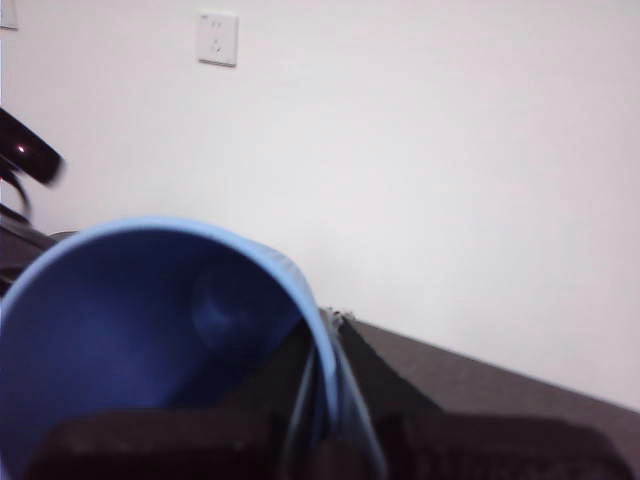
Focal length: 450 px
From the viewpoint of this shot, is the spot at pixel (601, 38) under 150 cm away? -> Yes
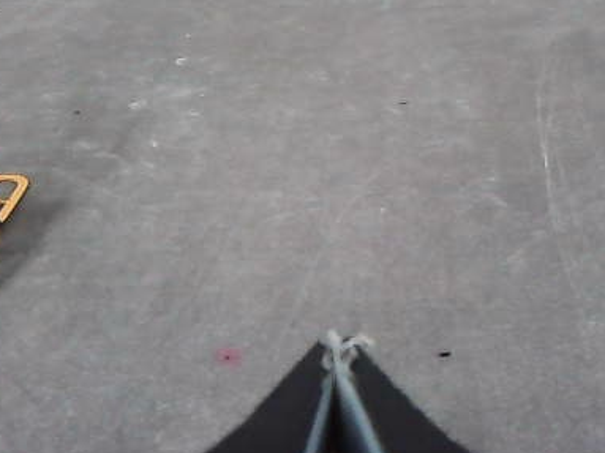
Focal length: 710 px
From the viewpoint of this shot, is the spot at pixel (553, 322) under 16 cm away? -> No
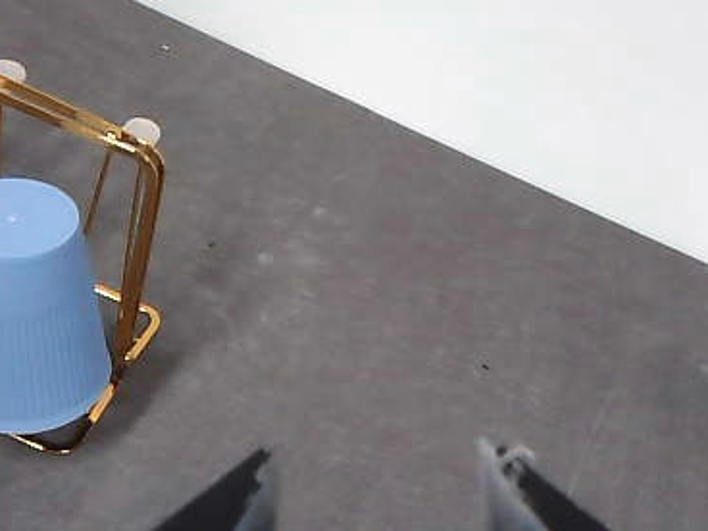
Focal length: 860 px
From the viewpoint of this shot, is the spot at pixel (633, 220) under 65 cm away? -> No
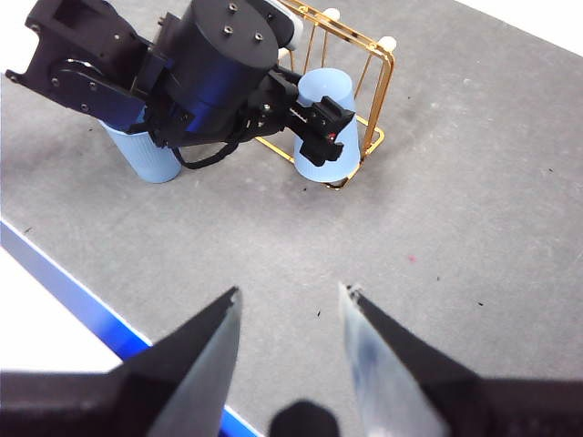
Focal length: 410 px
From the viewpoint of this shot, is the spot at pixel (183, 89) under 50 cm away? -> Yes
